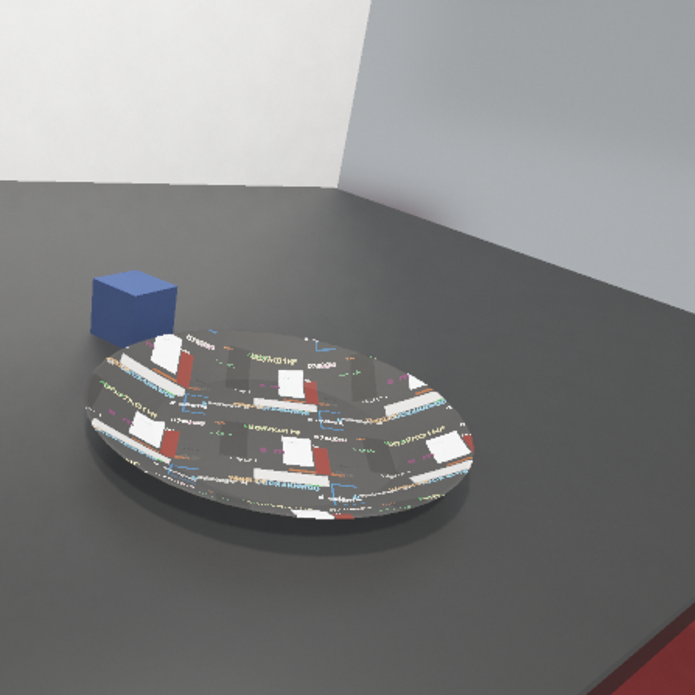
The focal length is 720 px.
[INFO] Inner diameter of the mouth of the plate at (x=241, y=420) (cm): 27.6 cm
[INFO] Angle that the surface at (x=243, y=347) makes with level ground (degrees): 29 degrees
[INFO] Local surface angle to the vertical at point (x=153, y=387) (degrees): 62 degrees
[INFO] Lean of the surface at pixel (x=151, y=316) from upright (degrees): 0 degrees
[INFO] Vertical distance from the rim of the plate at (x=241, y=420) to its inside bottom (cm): 2.6 cm
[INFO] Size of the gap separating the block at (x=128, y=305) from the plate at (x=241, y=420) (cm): 3.4 cm
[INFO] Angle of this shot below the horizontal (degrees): 21 degrees
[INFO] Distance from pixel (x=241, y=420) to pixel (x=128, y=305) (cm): 15.8 cm
